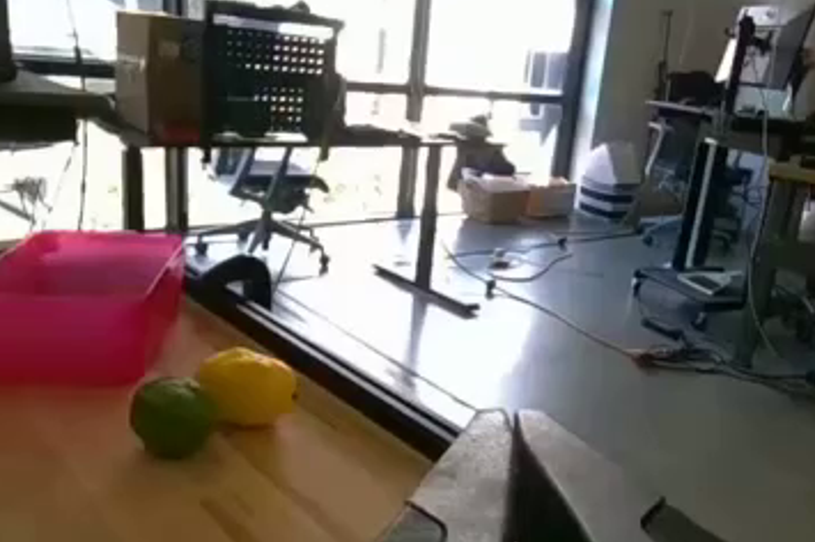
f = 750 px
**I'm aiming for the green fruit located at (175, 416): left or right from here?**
left

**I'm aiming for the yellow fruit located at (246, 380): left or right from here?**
left

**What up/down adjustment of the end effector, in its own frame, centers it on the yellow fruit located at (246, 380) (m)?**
down 0.149 metres

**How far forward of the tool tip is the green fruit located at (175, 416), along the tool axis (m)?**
about 0.289 metres

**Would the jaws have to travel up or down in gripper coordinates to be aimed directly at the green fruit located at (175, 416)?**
down

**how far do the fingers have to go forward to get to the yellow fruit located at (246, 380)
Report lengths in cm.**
about 33.1 centimetres

